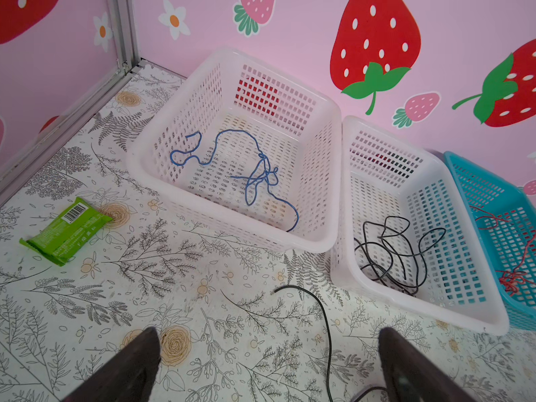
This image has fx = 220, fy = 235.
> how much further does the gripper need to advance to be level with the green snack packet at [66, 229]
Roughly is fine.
It's 7in.
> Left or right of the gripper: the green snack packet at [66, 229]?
Left, I think.
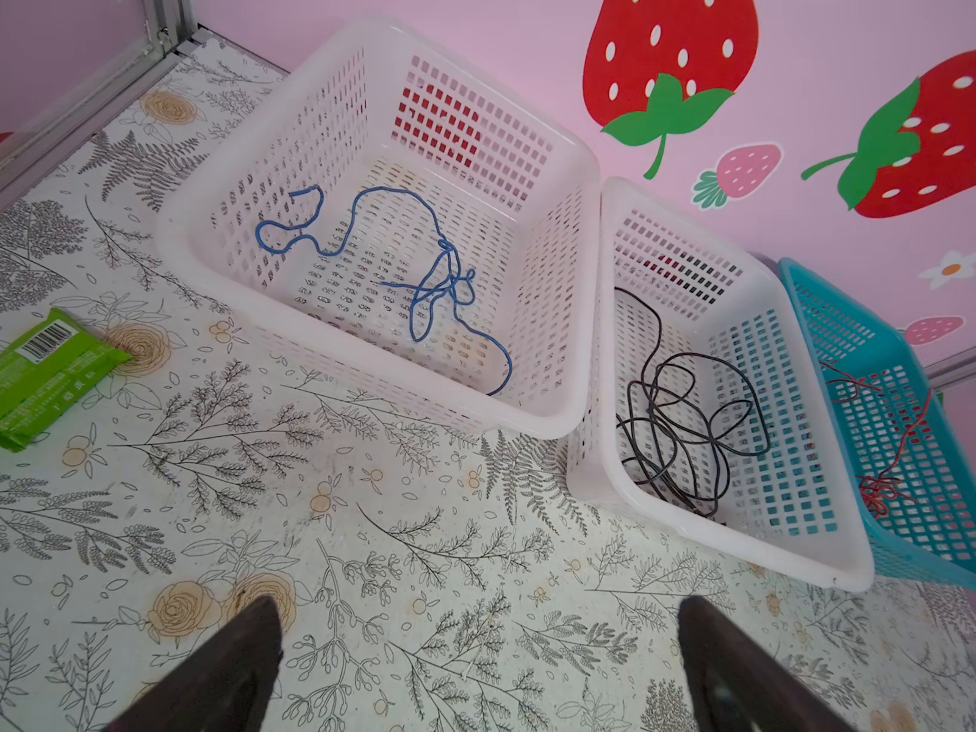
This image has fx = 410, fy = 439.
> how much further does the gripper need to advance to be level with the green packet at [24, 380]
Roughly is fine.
It's 6in.
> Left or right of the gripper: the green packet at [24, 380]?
Left, I think.
